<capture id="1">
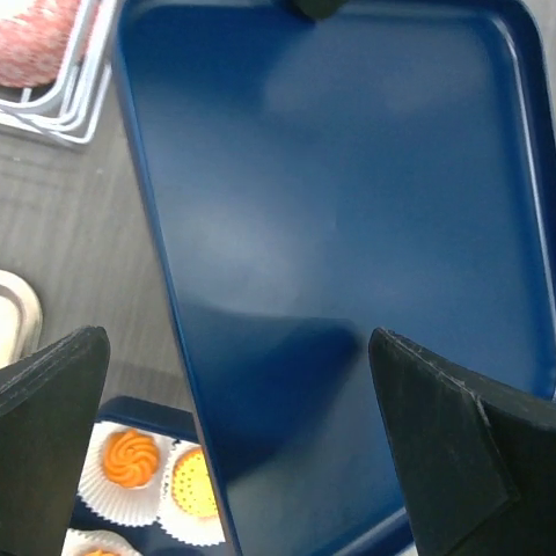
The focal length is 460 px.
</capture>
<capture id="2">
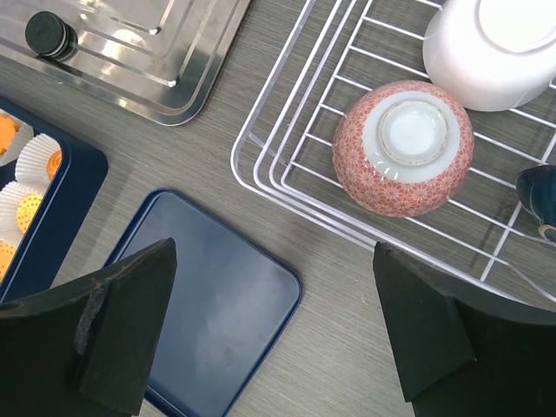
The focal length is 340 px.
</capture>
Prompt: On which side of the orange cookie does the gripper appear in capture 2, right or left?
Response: right

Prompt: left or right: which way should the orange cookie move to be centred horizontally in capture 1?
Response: right

